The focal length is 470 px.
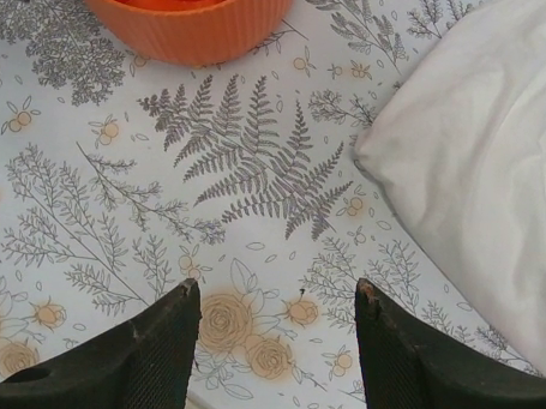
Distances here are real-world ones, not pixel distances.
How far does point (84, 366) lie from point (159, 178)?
0.258m

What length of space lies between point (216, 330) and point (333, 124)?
0.164 m

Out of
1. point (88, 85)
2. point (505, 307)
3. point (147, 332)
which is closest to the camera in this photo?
point (147, 332)

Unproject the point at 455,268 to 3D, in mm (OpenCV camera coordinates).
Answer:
(121, 42, 309)

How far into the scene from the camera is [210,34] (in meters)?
0.267

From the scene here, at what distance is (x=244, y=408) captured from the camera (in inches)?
12.43

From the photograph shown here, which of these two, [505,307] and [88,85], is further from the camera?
[88,85]

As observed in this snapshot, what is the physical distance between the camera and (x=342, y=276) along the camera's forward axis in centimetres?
32.4

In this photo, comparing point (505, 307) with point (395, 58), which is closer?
point (505, 307)

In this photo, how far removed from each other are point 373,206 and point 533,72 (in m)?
0.134

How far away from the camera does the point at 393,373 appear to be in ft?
0.308

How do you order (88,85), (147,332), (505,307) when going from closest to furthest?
1. (147,332)
2. (505,307)
3. (88,85)

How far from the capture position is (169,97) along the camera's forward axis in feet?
1.095

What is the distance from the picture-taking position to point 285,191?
329 mm

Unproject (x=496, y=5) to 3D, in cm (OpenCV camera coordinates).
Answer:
(15.6, -13.9, 33.1)

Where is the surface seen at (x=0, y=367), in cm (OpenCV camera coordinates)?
(-18.6, 11.1, 31.6)

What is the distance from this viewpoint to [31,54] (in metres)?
0.335

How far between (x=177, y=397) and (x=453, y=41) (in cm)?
30.1

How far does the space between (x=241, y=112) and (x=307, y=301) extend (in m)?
0.139

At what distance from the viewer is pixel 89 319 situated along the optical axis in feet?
1.048

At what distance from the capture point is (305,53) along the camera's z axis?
13.29 inches

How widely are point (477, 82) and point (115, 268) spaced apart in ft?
0.887

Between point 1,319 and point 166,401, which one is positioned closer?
point 166,401
